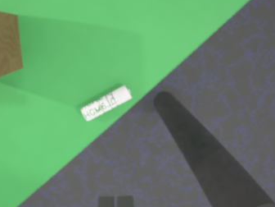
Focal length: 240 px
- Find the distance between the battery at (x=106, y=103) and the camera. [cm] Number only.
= 23.0
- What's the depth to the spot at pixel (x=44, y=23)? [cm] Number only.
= 21.6
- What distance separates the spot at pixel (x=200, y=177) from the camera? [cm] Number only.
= 43.9
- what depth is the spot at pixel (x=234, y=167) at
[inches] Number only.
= 15.5
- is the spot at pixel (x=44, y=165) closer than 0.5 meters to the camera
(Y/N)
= Y
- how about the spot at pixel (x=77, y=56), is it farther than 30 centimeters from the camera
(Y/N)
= N
